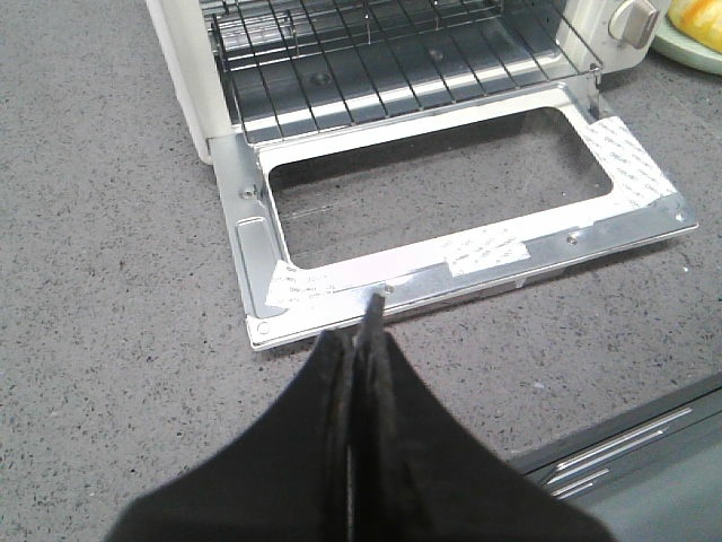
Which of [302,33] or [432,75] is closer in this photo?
[432,75]

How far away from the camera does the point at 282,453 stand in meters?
0.07

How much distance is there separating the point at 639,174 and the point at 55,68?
489mm

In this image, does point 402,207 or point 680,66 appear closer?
point 402,207

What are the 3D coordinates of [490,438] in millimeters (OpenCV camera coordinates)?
(71, 106, 306)

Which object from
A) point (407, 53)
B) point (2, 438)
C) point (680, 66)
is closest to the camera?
point (2, 438)

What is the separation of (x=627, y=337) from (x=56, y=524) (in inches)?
13.15

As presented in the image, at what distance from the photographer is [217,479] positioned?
64 millimetres

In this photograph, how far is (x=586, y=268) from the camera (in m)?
0.37

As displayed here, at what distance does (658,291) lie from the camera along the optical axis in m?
0.36

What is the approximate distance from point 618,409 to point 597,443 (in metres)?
0.03

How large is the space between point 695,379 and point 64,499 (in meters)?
0.35

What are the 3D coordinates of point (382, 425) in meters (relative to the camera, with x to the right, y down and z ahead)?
(0.003, 0.027, 0.083)

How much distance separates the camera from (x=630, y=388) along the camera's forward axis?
322mm

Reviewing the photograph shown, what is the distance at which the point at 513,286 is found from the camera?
359mm

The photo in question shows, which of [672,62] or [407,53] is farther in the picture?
[672,62]

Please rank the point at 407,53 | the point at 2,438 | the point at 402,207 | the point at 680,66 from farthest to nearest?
1. the point at 680,66
2. the point at 407,53
3. the point at 402,207
4. the point at 2,438

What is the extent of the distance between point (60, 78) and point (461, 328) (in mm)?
411

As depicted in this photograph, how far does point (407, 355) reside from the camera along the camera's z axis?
335 millimetres

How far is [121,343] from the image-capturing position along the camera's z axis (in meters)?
0.34

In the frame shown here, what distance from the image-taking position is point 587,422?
1.019ft

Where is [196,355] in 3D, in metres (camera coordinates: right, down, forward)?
(-0.100, 0.066, 0.337)

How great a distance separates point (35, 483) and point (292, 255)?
7.56 inches
